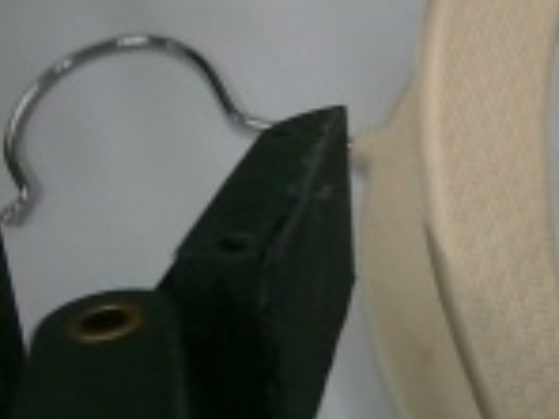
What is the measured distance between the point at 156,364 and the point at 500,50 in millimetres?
56

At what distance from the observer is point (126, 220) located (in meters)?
0.182

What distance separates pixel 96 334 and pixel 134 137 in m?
0.124

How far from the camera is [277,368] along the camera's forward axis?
72 mm

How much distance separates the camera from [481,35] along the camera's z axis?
98mm

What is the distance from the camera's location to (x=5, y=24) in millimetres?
217

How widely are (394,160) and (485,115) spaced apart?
74 mm

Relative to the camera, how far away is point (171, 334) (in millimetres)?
69

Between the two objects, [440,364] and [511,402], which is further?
[440,364]

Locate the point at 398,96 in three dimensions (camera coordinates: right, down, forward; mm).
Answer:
(26, -25, 182)

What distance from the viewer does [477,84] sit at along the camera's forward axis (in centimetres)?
9.6

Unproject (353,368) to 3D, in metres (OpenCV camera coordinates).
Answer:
(0.014, 0.029, 0.156)

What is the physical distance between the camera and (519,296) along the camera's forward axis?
0.090 meters

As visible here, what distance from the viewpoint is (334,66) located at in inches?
7.46

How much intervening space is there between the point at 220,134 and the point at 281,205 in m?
0.109

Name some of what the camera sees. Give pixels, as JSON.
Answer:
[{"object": "top hanger", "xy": [515, 43]}]

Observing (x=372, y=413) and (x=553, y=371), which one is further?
(x=372, y=413)
